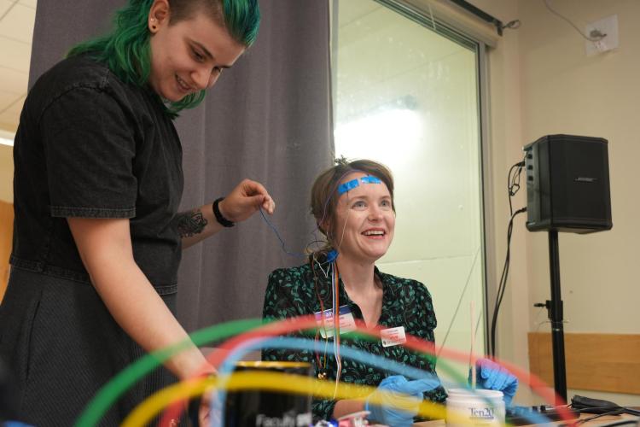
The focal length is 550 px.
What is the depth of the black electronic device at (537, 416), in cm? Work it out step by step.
Opposite edges: (506, 415), (562, 419)
Actual size ≈ 13.4 cm
Size in pixels = √((562 − 506)² + (419 − 415)²) = 56 px
Depth = focal length × actual size ÷ size in pixels = 550 × 13.4 ÷ 56 = 131.6 cm
